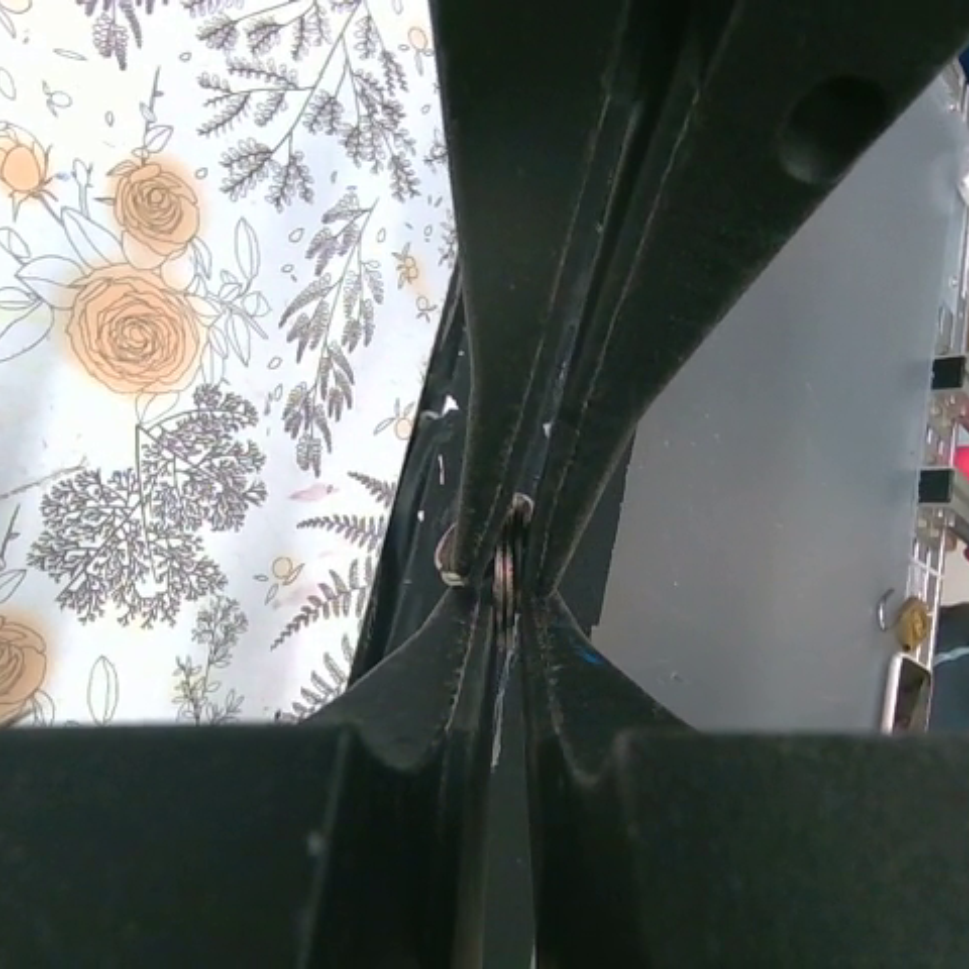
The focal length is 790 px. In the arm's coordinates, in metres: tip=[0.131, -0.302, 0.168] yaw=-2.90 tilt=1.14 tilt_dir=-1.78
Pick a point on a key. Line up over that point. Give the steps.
Key: at (507, 576)
Going straight down, the gripper lands at: (196, 572)
Error right in the picture: about -0.019 m (measured parallel to the ground, though from here the point appears right of the landing spot)
Error up in the picture: about 0.004 m
Picture right, in the arm's axes = (cos(yaw), sin(yaw)) = (cos(-2.90), sin(-2.90)) = (-0.971, -0.239)
Picture up, in the arm's axes = (-sin(yaw), cos(yaw)) = (0.239, -0.971)
Move = error right * picture right + error up * picture up = -0.019 * (-0.971, -0.239) + 0.004 * (0.239, -0.971) = (0.019, 0.001) m
Goal = tip + move = (0.131, -0.302) + (0.019, 0.001) = (0.150, -0.301) m
Length of the move = sqrt(0.019^2 + 0.001^2) = 0.019 m
Lined up to begin with (within 0.02 m)? 0.019 < 0.02, so yes
